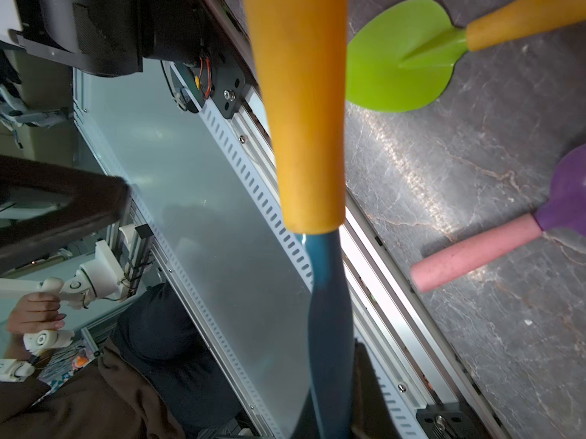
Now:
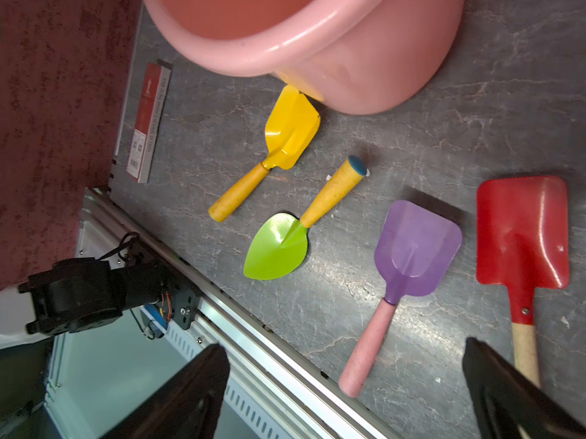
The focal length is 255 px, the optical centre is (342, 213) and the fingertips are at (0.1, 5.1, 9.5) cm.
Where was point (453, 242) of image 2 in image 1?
out of view
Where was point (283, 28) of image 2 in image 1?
out of view
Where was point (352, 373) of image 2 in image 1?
[437, 272]
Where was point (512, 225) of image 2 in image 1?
out of view
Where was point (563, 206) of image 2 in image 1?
out of view
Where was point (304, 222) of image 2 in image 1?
[473, 37]
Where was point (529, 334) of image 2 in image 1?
out of view
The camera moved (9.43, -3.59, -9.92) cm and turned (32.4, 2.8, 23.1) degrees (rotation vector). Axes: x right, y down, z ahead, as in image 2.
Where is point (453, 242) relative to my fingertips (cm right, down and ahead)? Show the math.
In image 1: out of view, so can't triangulate
Estimated depth ~ 23.4 cm
Right of the camera ~ 10.3 cm
Down from the camera ~ 2.5 cm
From the fingertips = (right, down, depth) - fingertips = (10.3, 2.5, 23.4) - (0.1, 5.1, 9.5) = (10.2, -2.6, 13.9) cm
Would closing now pinch that exact spot? no
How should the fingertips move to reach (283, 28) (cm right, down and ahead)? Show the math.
In image 1: out of view, so can't triangulate
Estimated depth ~ 11.3 cm
Right of the camera ~ -2.6 cm
Down from the camera ~ -7.6 cm
From the fingertips = (right, down, depth) - fingertips = (-2.6, -7.6, 11.3) - (0.1, 5.1, 9.5) = (-2.7, -12.7, 1.8) cm
Would closing now pinch that exact spot? no
